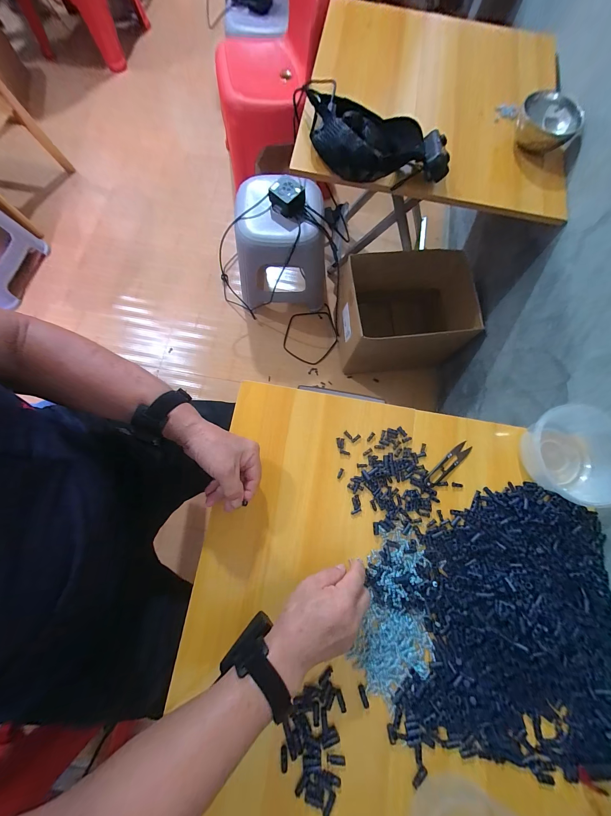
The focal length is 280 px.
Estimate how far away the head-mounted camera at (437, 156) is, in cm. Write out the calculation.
Edges: (435, 129), (435, 183)
True size ≈ 10.9 cm
Apparent size = 183 - 129 = 54 px
Distance from the camera = focal length * true size / apparent size = 280 * 10.9 / 54 = 56.5 cm
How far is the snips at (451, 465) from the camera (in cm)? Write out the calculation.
Edges: (471, 446), (431, 485)
True size ≈ 8.8 cm
Apparent size = sqrt((471 - 431)^2 + (485 - 446)^2) = 56 px
Distance from the camera = focal length * true size / apparent size = 280 * 8.8 / 56 = 44.0 cm
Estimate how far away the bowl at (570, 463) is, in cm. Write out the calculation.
Edges: (576, 404), (576, 504)
True size ≈ 15.1 cm
Apparent size = 504 - 404 = 100 px
Distance from the camera = focal length * true size / apparent size = 280 * 15.1 / 100 = 42.3 cm
